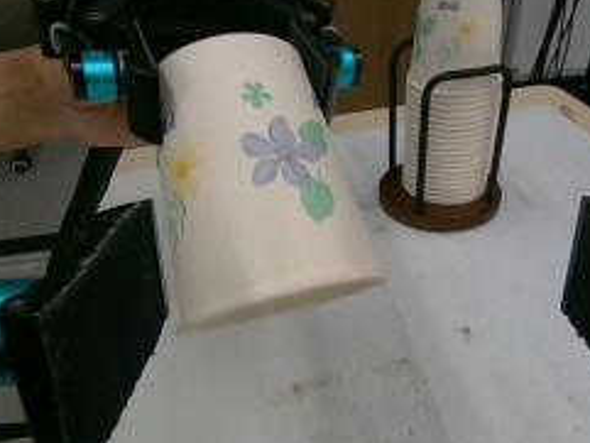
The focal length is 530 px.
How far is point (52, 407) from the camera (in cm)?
6.8
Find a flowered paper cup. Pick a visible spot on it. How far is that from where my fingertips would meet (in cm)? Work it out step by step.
Where the fingertips would meet: at (364, 299), depth ~ 11.2 cm
Flowered paper cup: at (270, 245), depth ~ 13.8 cm
Ahead = object depth - fingertip depth = 13.8 - 11.2 = 2.6 cm
Right of the fingertips ~ -2.2 cm
Down from the fingertips ~ -1.2 cm
Total distance = sqrt(ahead**2 + right**2 + down**2) = sqrt(2.6**2 + (-2.2)**2 + (-1.2)**2) = 3.6 cm
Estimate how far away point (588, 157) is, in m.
0.515
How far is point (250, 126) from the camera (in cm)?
14.8
